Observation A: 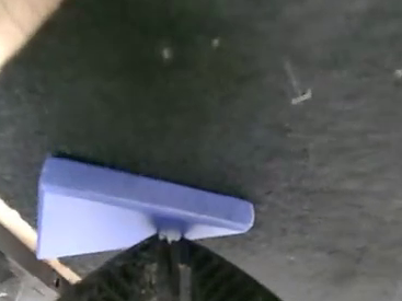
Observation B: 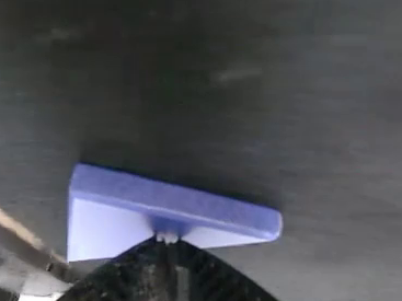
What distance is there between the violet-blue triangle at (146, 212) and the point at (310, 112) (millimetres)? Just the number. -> 43
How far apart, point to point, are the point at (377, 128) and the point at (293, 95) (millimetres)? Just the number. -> 16
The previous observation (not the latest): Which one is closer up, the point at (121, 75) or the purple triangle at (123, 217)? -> point at (121, 75)
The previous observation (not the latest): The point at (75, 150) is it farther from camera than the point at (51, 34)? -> yes
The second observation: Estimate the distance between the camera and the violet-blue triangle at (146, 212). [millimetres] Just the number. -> 104
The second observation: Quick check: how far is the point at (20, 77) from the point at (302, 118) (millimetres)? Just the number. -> 45
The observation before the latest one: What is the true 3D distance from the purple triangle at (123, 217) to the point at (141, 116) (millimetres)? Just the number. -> 29
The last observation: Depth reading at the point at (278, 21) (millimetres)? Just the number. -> 64
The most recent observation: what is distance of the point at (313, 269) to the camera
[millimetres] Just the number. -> 138
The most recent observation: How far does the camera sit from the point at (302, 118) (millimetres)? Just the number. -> 80
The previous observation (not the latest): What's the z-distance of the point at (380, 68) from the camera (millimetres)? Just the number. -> 74
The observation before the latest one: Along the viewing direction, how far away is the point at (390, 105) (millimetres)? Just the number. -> 80
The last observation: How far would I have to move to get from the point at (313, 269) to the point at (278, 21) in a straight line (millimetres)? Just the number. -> 92
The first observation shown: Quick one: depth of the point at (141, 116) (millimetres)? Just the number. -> 90
